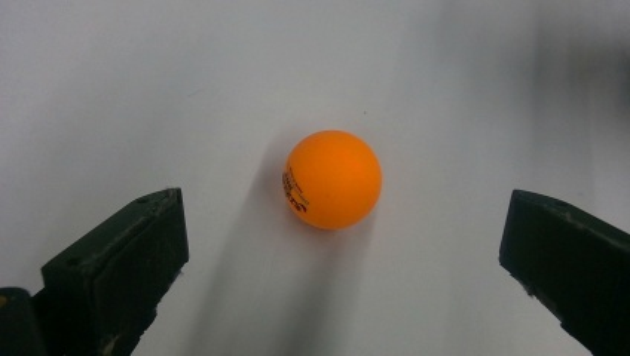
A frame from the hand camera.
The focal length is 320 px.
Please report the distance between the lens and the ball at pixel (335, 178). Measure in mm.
118
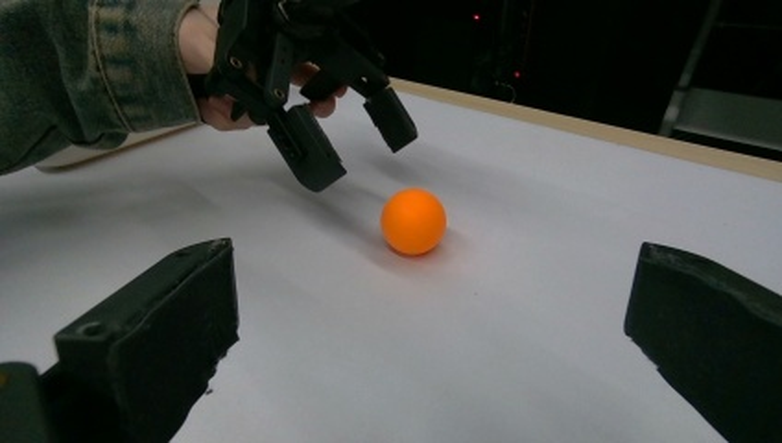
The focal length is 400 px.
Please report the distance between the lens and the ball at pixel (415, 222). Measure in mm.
229
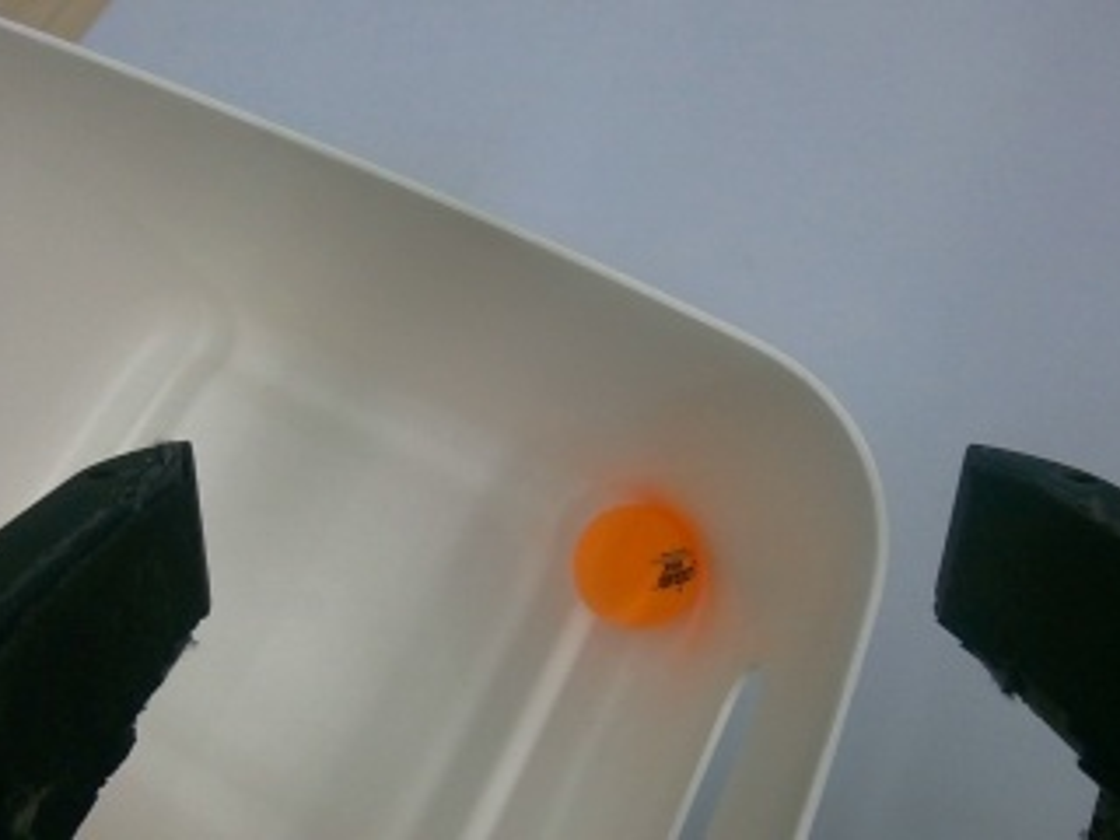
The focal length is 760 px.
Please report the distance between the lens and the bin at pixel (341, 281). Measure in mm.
219
